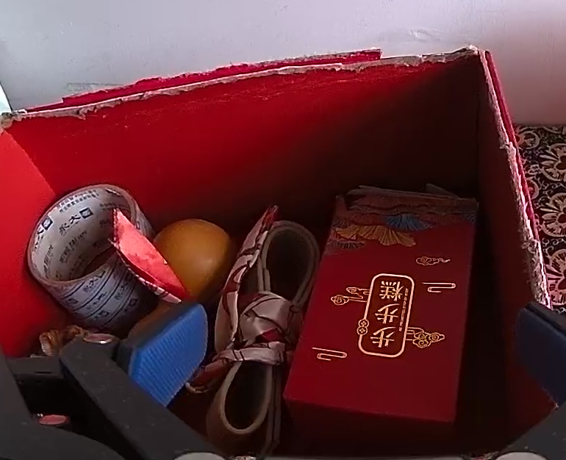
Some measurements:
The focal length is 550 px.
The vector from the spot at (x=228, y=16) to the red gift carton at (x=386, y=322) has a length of 0.25 m.
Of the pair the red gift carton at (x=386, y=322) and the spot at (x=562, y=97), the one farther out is the spot at (x=562, y=97).
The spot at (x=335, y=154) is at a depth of 0.31 m.
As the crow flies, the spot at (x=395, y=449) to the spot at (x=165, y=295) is 0.15 m.
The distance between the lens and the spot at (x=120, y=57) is 0.44 m.
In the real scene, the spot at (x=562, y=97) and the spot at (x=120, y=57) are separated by 0.36 m, point to point.
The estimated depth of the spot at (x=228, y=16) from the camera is 0.38 m.
